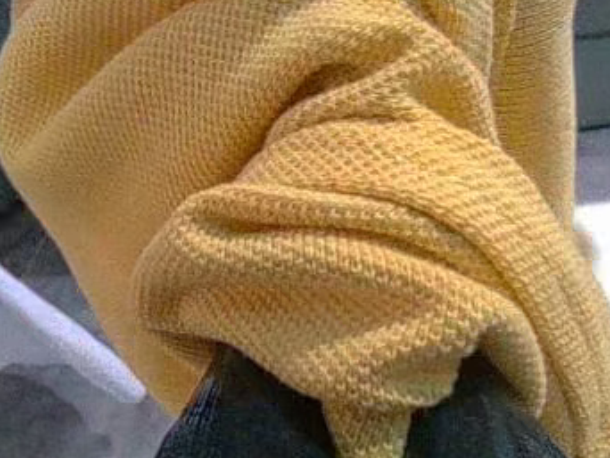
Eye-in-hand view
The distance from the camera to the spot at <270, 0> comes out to 7.9 centimeters.
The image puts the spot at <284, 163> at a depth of 7.1 centimeters.
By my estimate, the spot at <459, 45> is 8.1 centimeters from the camera.
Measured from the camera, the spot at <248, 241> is 6.9 centimeters away.
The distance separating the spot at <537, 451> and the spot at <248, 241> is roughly 3.2 centimeters.
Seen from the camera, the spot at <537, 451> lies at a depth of 6.3 centimeters.
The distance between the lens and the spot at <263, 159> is 7.4 centimeters.
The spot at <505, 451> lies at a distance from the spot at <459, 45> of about 4.4 centimeters.
